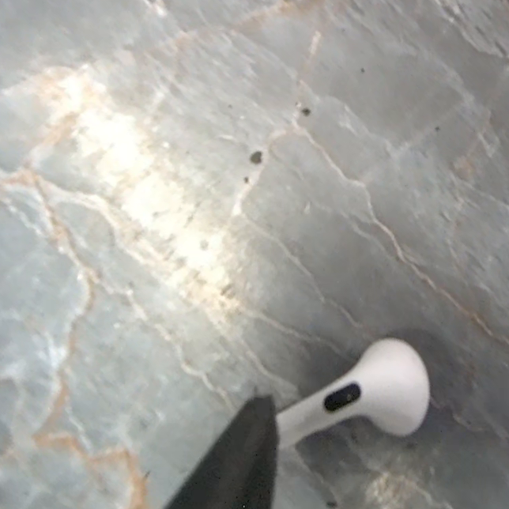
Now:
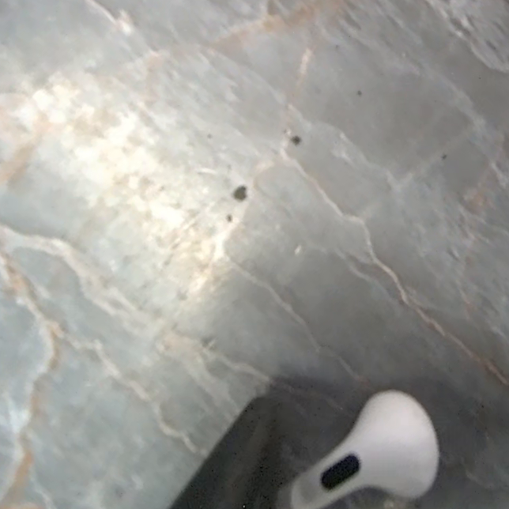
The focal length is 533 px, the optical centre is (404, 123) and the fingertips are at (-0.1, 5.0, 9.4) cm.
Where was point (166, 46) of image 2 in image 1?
[194, 27]
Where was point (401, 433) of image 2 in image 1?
[396, 375]
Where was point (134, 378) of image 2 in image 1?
[160, 321]
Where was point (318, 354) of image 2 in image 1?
[323, 304]
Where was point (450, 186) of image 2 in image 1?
[442, 155]
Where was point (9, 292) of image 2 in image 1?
[53, 241]
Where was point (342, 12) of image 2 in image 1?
out of view
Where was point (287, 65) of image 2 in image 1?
[299, 46]
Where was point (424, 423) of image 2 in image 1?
[417, 368]
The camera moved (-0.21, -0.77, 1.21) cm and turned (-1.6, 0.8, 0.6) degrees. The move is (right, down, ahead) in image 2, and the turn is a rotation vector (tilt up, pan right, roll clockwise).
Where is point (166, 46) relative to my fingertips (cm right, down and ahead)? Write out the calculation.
Match in image 1: (194, 27)
Lens distortion: small, but non-square pixels can throw off triangulation
Depth: about 9.2 cm
Right of the camera = (x - centre x) * depth / focal length = (166 - 404) * 9.2 / 533 = -4.1 cm
Down from the camera = (y - centre y) * depth / focal length = (46 - 123) * 9.2 / 533 = -1.3 cm
From the fingertips = (right, down, depth) - fingertips = (-4.1, -1.3, 9.2) - (-0.1, 5.0, 9.4) = (-4.0, -6.3, -0.2) cm
Between the fingers? no
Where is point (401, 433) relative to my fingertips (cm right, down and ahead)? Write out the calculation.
Match in image 1: (396, 375)
Lens distortion: small
Corrected for the turn = (396, 375) rotated by (1.6, -0.8, -0.6) degrees = (391, 357)
Disparity in y = 357 - 433 = -76 px
Pixels from centre = 357 - 123 = 234 px
Depth = (focal length * move down - pixels from centre * move ahead) / disparity = (533 * (-0.77) - 234 * 1.21) / (-76) = (-410.41 - 283.14) / (-76) = -693.55 / (-76) = 9.1 cm
Right of the camera: about -0.1 cm
Down from the camera: about 5.0 cm
From the fingertips = (right, down, depth) - fingertips = (-0.1, 5.0, 9.1) - (-0.1, 5.0, 9.4) = (0.0, 0.0, -0.3) cm
Between the fingers? yes
